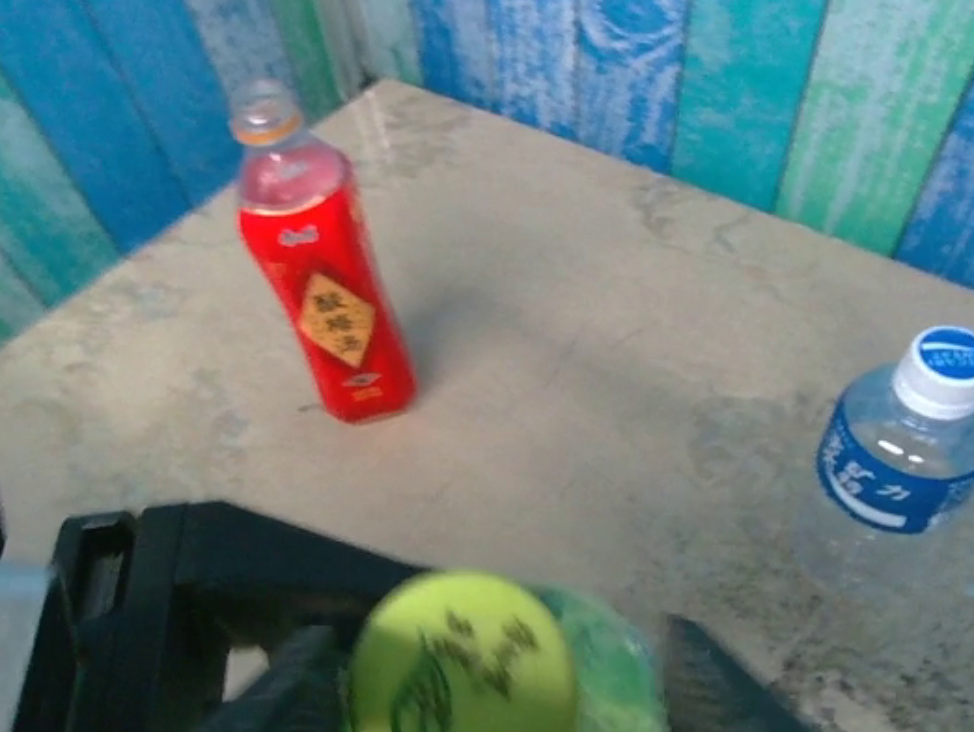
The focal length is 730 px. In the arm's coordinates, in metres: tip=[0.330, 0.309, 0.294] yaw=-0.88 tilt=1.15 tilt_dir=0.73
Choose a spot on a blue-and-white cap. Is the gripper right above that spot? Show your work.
Blue-and-white cap: pixel (950, 363)
Where the gripper would land: (502, 661)
Error right in the picture ≈ 0.155 m
Error up in the picture ≈ 0.147 m
Picture right, in the arm's axes = (cos(yaw), sin(yaw)) = (cos(-0.88), sin(-0.88)) = (0.637, -0.771)
Picture up, in the arm's axes = (-sin(yaw), cos(yaw)) = (0.771, 0.637)
Move = error right · picture right + error up · picture up = 0.155 · (0.637, -0.771) + 0.147 · (0.771, 0.637) = (0.212, -0.026) m
Goal = tip + move = (0.330, 0.309) + (0.212, -0.026) = (0.542, 0.283) m
Length of the move = √(0.212² + (-0.026)²) = 0.214 m
Lined up (within 0.02 m)? 0.214 ≥ 0.02, so no
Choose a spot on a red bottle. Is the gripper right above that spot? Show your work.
Red bottle: pixel (323, 305)
Where the gripper would land: (502, 661)
Error right in the picture ≈ -0.111 m
Error up in the picture ≈ 0.254 m
Picture right, in the arm's axes = (cos(yaw), sin(yaw)) = (cos(-0.88), sin(-0.88)) = (0.637, -0.771)
Picture up, in the arm's axes = (-sin(yaw), cos(yaw)) = (0.771, 0.637)
Move = error right · picture right + error up · picture up = -0.111 · (0.637, -0.771) + 0.254 · (0.771, 0.637) = (0.125, 0.247) m
Goal = tip + move = (0.330, 0.309) + (0.125, 0.247) = (0.455, 0.556) m
Length of the move = √(0.125² + 0.247²) = 0.277 m
Lined up (within 0.02 m)? 0.277 ≥ 0.02, so no
